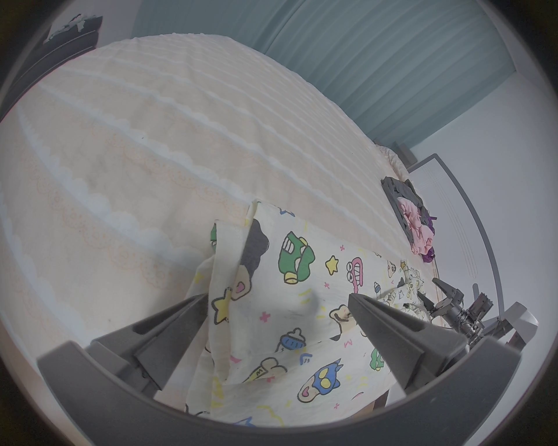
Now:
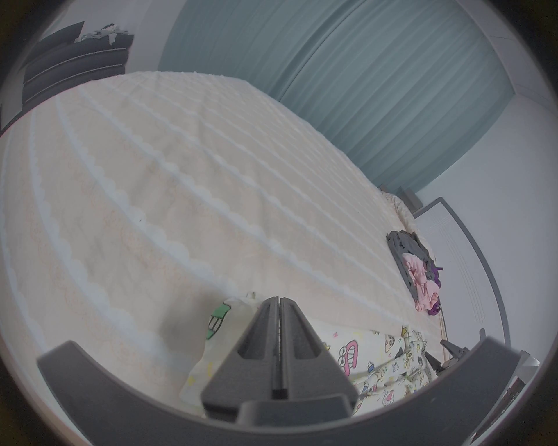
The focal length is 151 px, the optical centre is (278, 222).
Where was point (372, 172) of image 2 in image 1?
[365, 125]
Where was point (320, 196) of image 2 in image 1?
[314, 132]
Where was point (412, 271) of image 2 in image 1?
[407, 214]
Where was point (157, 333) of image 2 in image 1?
[161, 231]
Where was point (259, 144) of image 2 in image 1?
[250, 85]
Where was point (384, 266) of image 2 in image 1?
[380, 203]
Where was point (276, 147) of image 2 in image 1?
[266, 89]
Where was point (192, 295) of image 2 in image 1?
[197, 194]
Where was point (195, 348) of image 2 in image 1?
[202, 244]
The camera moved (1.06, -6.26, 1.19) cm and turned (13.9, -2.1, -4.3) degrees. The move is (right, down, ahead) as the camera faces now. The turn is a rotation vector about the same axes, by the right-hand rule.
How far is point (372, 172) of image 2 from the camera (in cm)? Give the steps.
Same point in image 1: (365, 125)
Lens distortion: too large to triangulate
Depth ≈ 135.5 cm
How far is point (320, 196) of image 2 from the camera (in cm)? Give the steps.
Same point in image 1: (314, 132)
Lens distortion: too large to triangulate
Depth ≈ 35.9 cm
